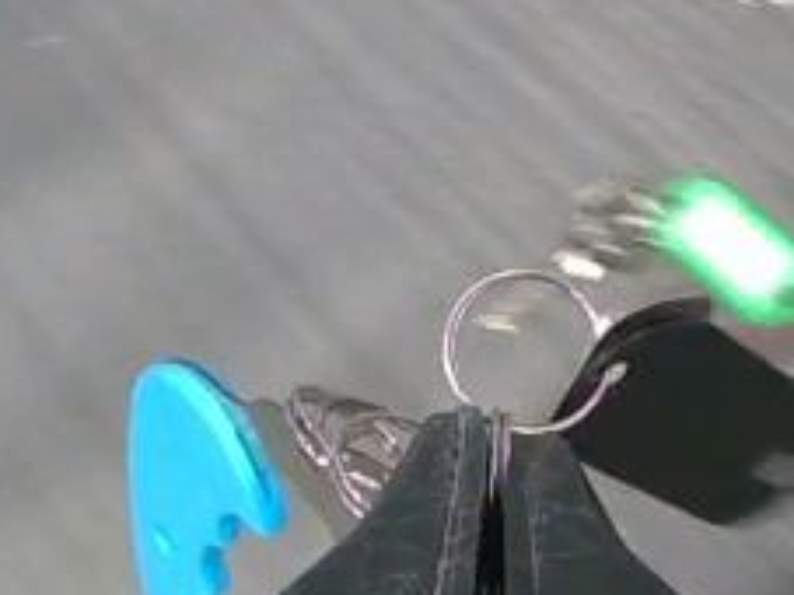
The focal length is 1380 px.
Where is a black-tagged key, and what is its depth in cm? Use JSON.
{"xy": [704, 425], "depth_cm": 31.3}
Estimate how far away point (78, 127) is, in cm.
40.5
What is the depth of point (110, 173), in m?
0.395
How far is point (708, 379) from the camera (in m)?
0.318
